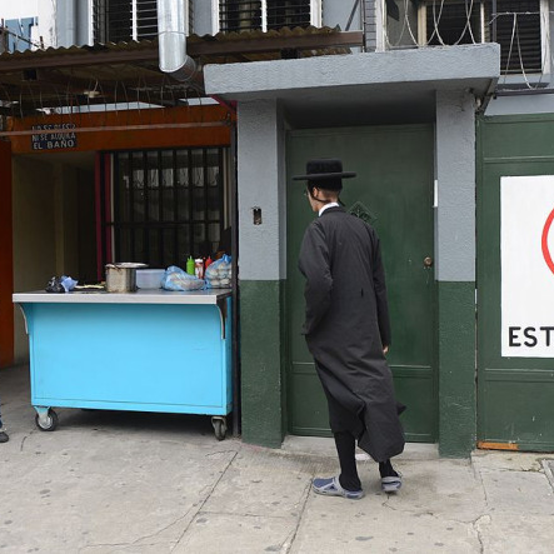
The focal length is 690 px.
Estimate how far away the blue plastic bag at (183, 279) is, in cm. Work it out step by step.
Endpoints: (163, 274), (204, 287)
True size: about 34.1 cm
Size in the image = sqrt((204 - 163)^2 + (287 - 274)^2) = 43 px
Depth = focal length * true size / size in the image = 690 * 34.1 / 43 = 547.2 cm
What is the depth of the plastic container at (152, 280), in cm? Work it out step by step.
Endpoints: (135, 278), (163, 278)
True size: about 24.6 cm
Size in the image = 163 - 135 = 28 px
Depth = focal length * true size / size in the image = 690 * 24.6 / 28 = 606.2 cm
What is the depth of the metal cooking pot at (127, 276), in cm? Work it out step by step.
Endpoints: (105, 266), (146, 266)
True size: about 32.9 cm
Size in the image = 146 - 105 = 41 px
Depth = focal length * true size / size in the image = 690 * 32.9 / 41 = 553.7 cm
